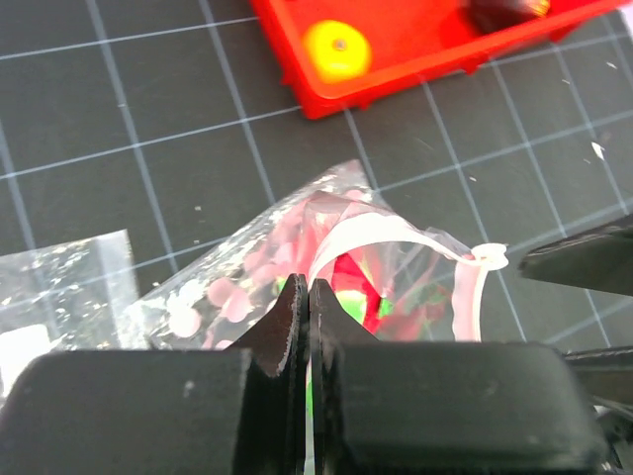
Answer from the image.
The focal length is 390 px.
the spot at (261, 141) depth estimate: 386 millimetres
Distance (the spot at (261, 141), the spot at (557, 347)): 391 millimetres
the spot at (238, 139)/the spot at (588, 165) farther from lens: The spot at (588, 165)
